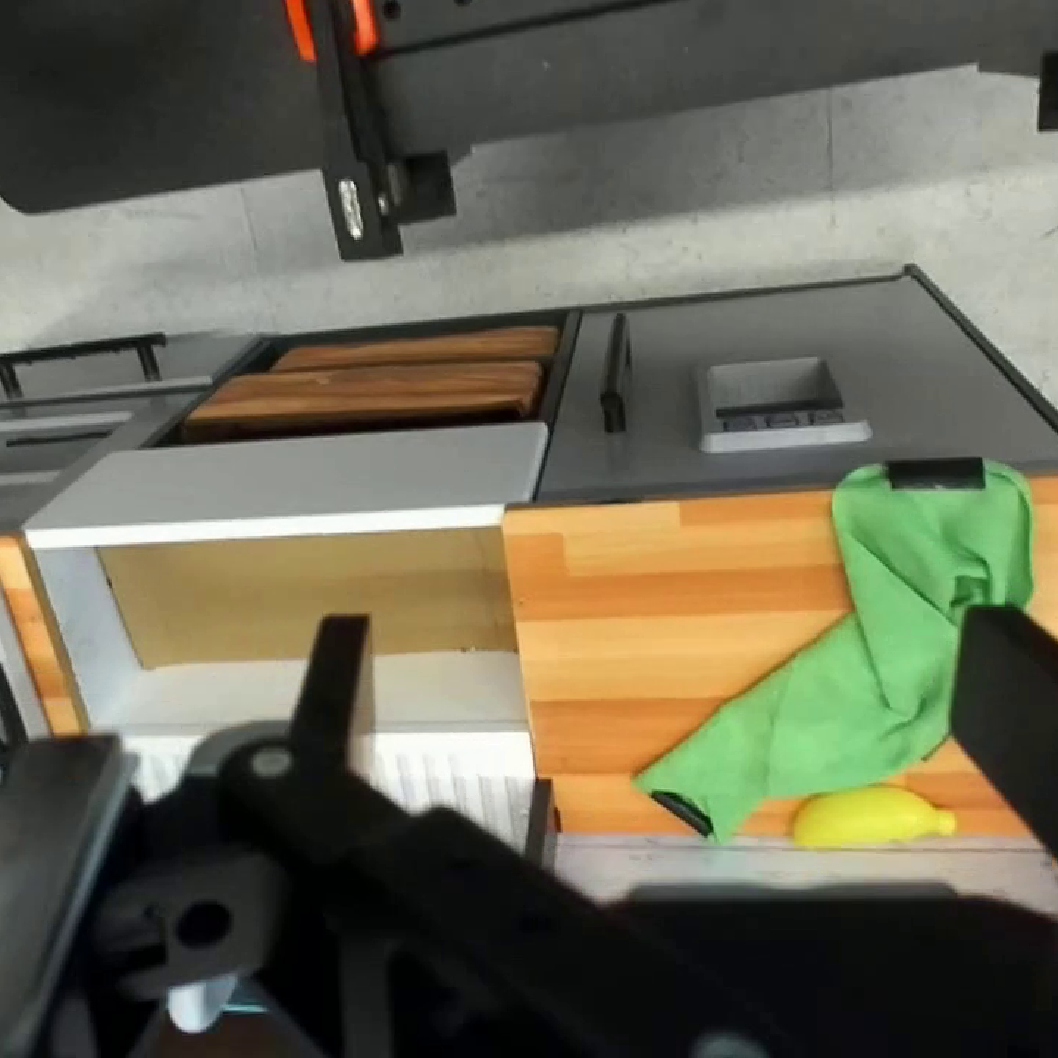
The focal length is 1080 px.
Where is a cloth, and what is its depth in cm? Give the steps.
Pixel: (825, 720)
Edges: (747, 819), (995, 462)
Span in pixels = √((995 - 747)² + (819 - 462)²) = 435 px
True span ≈ 27.2 cm
Depth = focal length · true span / span in pixels = 1080 · 27.2 / 435 = 67.5 cm
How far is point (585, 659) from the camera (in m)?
0.687
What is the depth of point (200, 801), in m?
0.114
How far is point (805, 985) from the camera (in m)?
0.085
